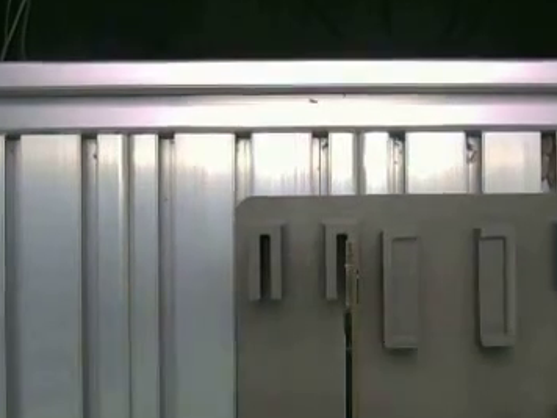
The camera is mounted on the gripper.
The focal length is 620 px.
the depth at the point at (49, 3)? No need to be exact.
1.19 metres

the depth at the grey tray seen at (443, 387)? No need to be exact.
0.31 metres

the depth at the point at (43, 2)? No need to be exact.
1.19 metres

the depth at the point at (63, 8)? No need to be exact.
1.19 metres

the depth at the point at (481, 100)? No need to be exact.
0.32 metres

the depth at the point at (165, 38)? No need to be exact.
1.18 metres

